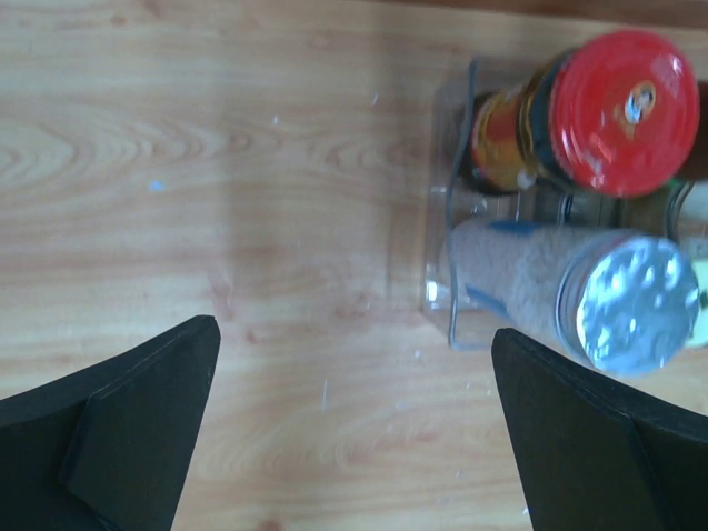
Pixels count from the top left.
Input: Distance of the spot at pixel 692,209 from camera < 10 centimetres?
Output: no
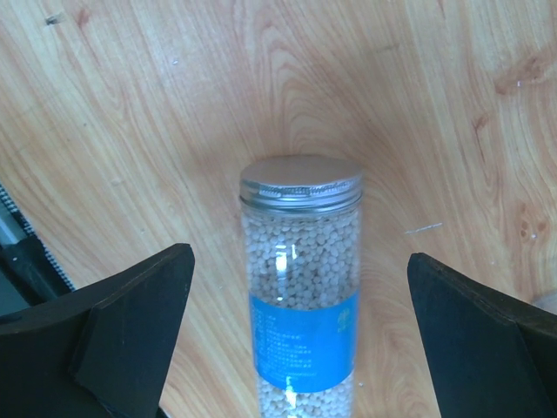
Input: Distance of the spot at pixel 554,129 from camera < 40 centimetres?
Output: yes
